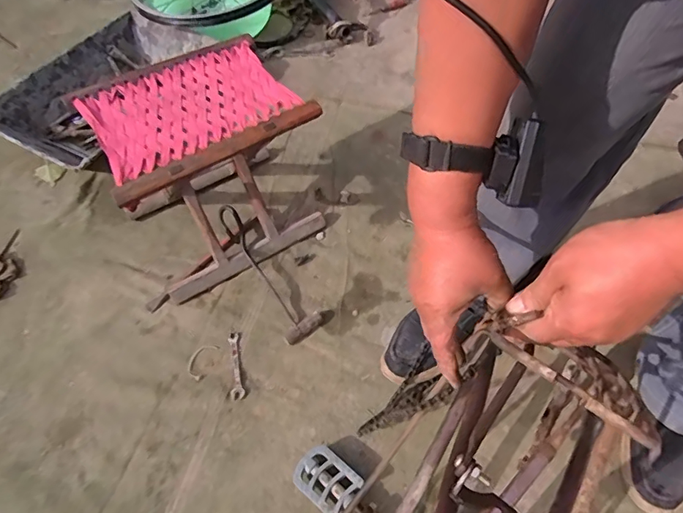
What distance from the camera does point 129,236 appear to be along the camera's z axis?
38.80 inches

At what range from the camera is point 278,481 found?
2.268ft

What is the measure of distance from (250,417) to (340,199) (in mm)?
493

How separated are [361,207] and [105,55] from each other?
0.732m

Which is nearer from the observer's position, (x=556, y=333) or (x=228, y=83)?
(x=556, y=333)

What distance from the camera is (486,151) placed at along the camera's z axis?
14.76 inches

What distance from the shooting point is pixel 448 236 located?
0.394m

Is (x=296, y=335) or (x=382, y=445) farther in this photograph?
(x=296, y=335)

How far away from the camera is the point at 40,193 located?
3.287 ft

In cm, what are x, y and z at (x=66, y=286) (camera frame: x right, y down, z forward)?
(-50.9, 5.6, 87.5)

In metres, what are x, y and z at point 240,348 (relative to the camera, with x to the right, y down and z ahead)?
(-0.173, 0.157, 0.809)

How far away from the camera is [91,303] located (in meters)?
0.859

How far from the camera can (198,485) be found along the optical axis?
691mm

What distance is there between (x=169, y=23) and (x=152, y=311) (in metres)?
0.756

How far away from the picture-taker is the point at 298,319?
83.6 cm

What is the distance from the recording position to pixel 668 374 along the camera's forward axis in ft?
2.087

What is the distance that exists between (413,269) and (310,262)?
49.6cm

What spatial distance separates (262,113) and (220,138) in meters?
0.079

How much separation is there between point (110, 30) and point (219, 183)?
19.76 inches

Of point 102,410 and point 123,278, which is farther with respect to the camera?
point 123,278

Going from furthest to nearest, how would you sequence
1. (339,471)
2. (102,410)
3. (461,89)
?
(102,410), (339,471), (461,89)

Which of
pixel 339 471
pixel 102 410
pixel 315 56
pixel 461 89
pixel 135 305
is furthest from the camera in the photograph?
pixel 315 56

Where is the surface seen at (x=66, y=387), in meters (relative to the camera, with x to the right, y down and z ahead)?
(-0.449, 0.213, 0.772)
